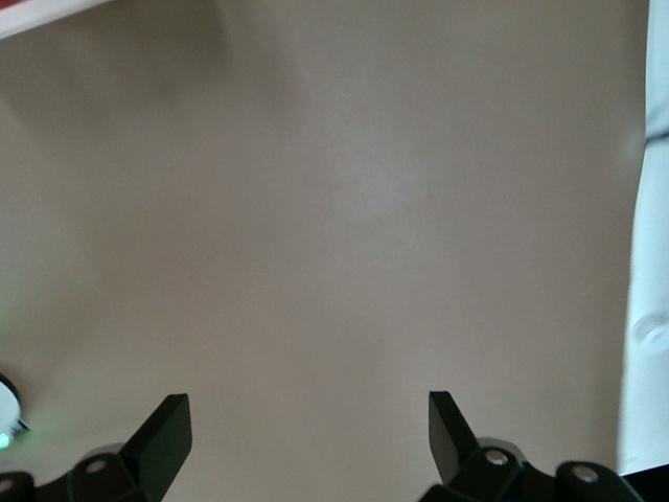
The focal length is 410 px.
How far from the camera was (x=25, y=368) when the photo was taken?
1.931 feet

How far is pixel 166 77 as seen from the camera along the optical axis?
1.419 feet

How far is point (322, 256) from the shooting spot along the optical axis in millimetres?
546

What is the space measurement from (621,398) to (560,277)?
321 mm

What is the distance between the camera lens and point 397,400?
0.679m

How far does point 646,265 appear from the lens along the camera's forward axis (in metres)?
0.595

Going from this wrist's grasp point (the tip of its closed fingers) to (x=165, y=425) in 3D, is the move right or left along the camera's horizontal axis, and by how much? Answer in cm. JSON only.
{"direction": "left", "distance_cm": 4.4}

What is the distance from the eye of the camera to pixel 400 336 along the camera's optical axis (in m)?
0.618

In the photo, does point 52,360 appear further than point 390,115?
Yes

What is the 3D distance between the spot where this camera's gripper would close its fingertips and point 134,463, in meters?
0.069

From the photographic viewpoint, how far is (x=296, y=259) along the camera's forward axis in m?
0.544

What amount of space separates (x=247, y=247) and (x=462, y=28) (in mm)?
359

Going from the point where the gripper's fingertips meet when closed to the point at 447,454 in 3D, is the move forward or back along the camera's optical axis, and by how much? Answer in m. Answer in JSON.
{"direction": "back", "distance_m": 0.040}

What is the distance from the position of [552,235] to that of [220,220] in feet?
1.479

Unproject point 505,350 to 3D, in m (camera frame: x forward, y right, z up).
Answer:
(0.649, 0.271, -0.158)

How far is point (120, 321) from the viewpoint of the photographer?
566 millimetres

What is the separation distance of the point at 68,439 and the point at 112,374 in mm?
169

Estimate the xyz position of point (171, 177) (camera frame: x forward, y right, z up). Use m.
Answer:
(0.481, -0.197, 0.090)

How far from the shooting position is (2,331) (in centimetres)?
55.7

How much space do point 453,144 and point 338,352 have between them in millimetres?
344

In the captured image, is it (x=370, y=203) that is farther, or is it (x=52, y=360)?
(x=52, y=360)

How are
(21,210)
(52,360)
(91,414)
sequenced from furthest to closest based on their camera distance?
(91,414), (52,360), (21,210)

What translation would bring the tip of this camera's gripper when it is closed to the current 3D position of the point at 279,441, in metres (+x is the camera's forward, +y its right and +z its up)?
(0.538, -0.089, -0.270)

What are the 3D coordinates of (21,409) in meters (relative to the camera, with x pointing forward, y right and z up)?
(0.623, -0.490, -0.244)

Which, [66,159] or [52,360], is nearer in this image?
[66,159]

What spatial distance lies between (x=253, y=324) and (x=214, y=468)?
32.5 cm

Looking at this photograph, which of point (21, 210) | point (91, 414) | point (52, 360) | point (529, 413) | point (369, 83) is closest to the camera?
point (369, 83)
